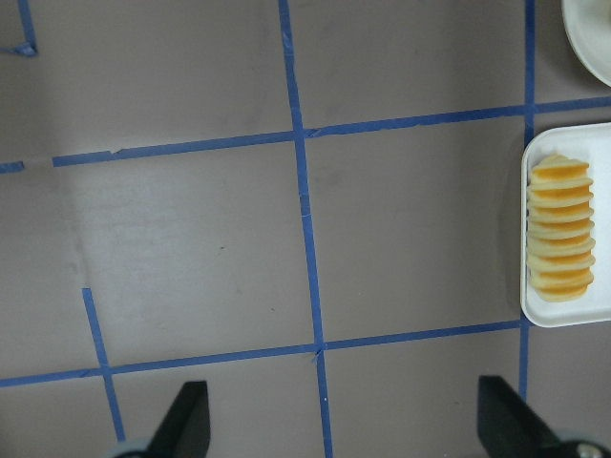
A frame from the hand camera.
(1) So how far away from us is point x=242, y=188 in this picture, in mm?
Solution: 463 millimetres.
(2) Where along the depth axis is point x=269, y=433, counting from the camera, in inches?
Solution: 21.1 inches.
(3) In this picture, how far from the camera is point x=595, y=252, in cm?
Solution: Maybe 49.1 centimetres.
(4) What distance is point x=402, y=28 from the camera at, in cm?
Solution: Depth: 43.1 centimetres.
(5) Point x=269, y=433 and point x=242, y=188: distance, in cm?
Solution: 29.9 centimetres or so.
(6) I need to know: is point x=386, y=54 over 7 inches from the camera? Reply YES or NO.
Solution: YES.
